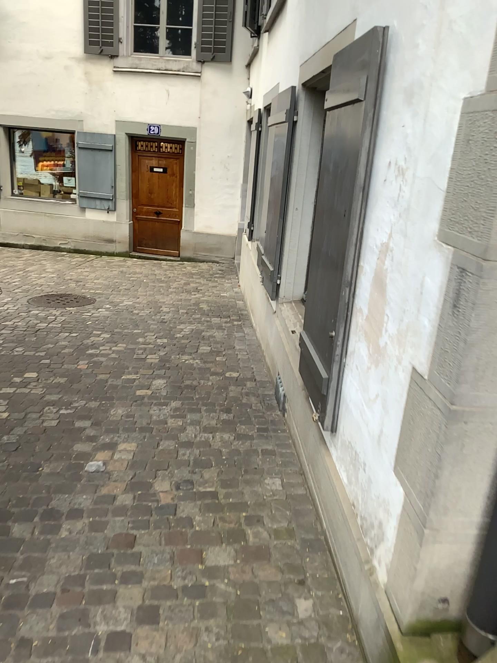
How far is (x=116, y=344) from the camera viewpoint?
4555 millimetres

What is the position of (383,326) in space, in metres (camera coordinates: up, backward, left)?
(-0.01, -1.70, -0.42)

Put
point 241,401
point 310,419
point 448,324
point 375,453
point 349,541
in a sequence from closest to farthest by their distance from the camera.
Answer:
point 448,324, point 375,453, point 349,541, point 310,419, point 241,401

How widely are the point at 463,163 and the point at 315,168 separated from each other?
168cm

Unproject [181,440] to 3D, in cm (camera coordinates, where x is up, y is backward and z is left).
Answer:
(-63, -297, 36)

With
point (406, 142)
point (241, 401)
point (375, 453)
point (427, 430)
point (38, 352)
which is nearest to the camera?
point (427, 430)

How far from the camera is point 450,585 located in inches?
54.1

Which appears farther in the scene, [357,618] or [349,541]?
[349,541]

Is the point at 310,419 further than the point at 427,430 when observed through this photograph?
Yes

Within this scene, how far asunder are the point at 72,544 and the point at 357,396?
1214 mm

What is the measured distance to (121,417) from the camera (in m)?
3.24

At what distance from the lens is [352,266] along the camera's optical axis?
2.02 m

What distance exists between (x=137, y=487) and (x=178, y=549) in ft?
1.67

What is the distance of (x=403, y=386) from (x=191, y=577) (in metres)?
1.05

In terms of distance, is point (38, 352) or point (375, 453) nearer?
point (375, 453)

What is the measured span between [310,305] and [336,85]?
87 centimetres

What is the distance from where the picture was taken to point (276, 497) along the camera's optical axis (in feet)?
8.02

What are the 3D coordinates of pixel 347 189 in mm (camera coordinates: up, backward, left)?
(504, -2053, -371)

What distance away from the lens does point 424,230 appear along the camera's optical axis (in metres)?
1.41

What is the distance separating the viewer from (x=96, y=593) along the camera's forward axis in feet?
6.05

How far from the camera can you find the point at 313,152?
10.9ft

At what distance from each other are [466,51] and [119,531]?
1.98 metres

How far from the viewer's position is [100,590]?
185 centimetres
